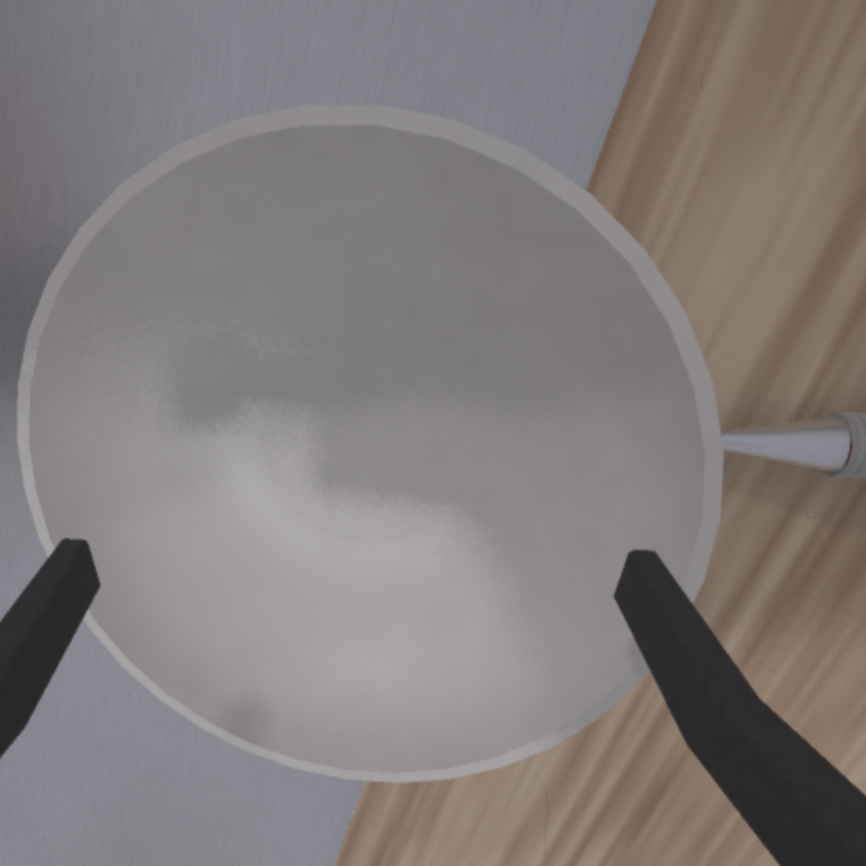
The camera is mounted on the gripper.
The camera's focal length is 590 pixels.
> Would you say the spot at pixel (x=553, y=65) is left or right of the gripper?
right
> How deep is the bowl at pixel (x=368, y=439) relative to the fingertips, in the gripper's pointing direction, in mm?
57
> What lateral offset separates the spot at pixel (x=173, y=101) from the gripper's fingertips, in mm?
48 to the left
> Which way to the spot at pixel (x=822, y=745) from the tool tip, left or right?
right
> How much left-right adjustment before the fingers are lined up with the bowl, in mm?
3 to the right
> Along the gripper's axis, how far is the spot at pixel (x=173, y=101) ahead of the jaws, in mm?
92
